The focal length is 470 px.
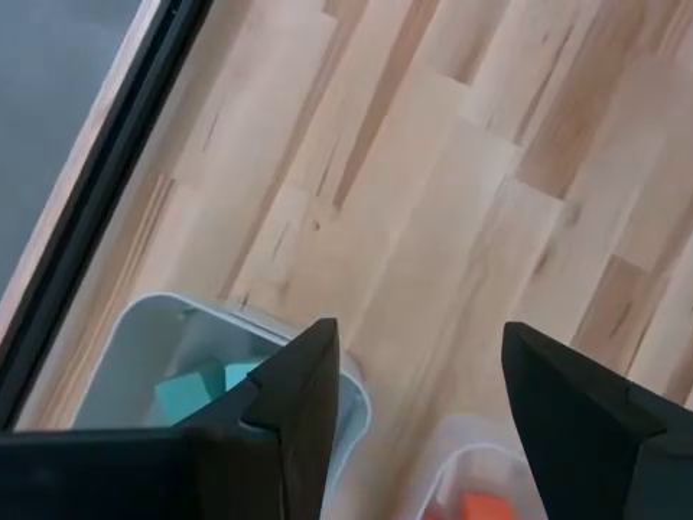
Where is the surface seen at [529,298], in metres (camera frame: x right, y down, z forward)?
(0.124, 0.026, 0.306)

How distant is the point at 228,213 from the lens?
0.328m

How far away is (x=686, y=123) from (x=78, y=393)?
455mm

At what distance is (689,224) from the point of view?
0.295m

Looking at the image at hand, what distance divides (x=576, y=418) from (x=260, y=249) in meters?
0.274

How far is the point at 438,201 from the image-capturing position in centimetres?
31.3

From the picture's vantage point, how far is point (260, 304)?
1.063 feet

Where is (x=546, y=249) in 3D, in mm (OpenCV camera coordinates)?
(136, -7, 305)

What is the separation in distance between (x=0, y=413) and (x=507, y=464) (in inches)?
13.44

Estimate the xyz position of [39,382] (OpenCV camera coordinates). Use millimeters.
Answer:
(-208, 84, 338)

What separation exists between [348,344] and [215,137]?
6.59 inches

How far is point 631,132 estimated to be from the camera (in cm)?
30.0

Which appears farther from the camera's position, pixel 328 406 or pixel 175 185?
pixel 175 185

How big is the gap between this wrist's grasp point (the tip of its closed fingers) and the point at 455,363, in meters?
0.215

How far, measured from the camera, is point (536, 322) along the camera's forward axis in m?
0.305

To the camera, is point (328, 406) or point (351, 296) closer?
point (328, 406)

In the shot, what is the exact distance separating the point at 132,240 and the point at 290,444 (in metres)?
0.301

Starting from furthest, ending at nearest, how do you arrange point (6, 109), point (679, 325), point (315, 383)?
point (6, 109), point (679, 325), point (315, 383)

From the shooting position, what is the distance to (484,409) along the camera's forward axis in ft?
1.008

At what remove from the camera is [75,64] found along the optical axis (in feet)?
4.145

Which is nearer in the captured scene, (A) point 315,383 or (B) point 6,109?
(A) point 315,383

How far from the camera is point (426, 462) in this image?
31.0 centimetres

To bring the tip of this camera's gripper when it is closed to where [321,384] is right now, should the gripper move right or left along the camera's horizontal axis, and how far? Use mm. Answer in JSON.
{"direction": "left", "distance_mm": 25}

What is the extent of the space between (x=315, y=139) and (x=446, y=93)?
0.095m

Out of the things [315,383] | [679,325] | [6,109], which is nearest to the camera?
[315,383]

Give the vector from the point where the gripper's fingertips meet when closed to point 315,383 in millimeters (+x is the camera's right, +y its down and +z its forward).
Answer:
(-26, 1, -28)

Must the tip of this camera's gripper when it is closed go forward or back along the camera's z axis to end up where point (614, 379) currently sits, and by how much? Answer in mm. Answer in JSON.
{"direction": "back", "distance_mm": 36}
